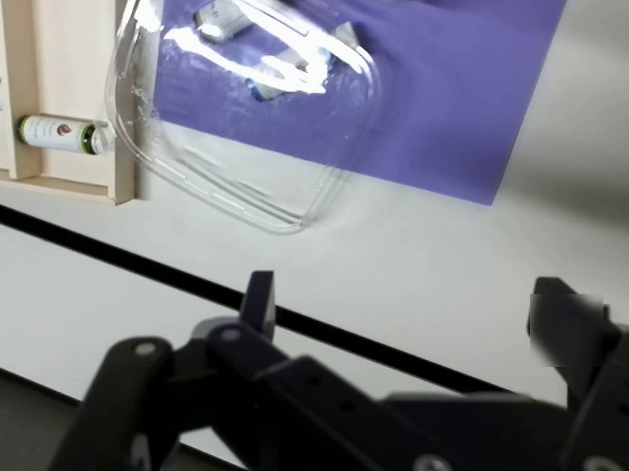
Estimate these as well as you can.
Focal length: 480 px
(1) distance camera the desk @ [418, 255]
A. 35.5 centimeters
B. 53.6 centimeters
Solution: A.
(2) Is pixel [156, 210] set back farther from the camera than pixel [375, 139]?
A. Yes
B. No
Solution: A.
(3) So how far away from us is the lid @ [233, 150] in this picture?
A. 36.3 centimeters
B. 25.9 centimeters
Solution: A.
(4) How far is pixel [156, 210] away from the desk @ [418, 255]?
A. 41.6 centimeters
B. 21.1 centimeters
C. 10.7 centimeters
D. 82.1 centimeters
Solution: B.
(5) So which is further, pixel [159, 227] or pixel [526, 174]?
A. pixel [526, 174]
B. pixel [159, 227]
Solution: B.
